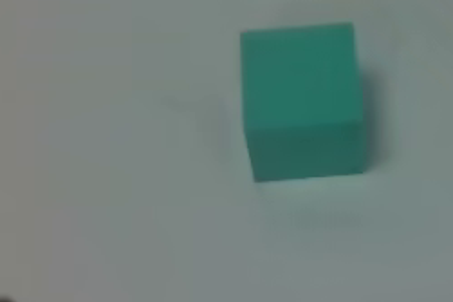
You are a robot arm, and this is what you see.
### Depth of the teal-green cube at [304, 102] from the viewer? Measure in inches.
It's about 14.6 in away.

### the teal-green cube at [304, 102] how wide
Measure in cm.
Around 4.1 cm across.

